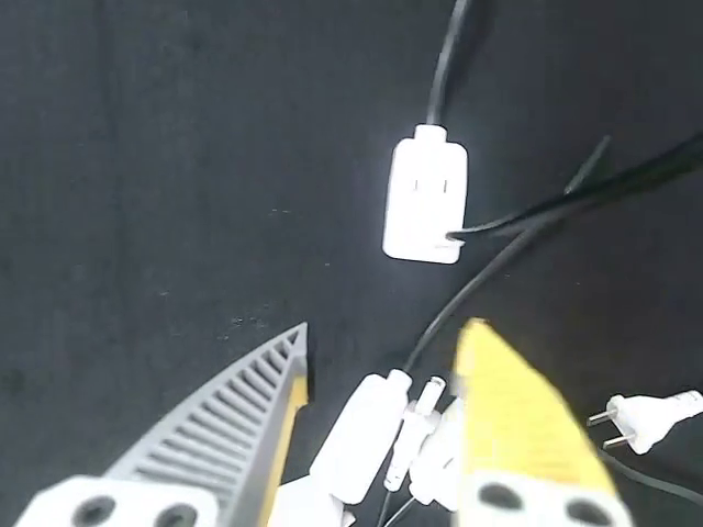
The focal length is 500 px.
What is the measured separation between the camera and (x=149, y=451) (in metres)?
0.083

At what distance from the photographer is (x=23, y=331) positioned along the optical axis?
8.73 inches

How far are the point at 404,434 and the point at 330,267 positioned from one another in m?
0.078

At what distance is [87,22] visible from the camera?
207 millimetres

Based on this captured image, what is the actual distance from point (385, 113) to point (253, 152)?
0.059 meters

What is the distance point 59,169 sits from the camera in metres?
0.214

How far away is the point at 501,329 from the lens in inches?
8.82

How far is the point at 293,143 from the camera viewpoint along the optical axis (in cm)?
21.4

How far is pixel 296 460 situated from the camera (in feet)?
0.753

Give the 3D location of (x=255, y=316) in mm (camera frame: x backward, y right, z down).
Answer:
(-222, -38, 26)

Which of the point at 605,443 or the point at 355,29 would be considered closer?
the point at 355,29

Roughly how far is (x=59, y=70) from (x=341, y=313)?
15.7cm

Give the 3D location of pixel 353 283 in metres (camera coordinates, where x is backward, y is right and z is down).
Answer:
(-0.221, 0.006, 0.011)

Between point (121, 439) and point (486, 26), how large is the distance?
24.1 cm

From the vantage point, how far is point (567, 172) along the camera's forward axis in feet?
0.709

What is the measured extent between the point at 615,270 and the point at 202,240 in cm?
18.2

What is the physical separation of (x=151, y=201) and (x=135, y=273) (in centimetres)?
3.3

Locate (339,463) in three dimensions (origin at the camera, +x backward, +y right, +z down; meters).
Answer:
(-0.194, 0.000, 0.080)

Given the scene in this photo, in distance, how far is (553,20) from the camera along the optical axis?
20.9cm
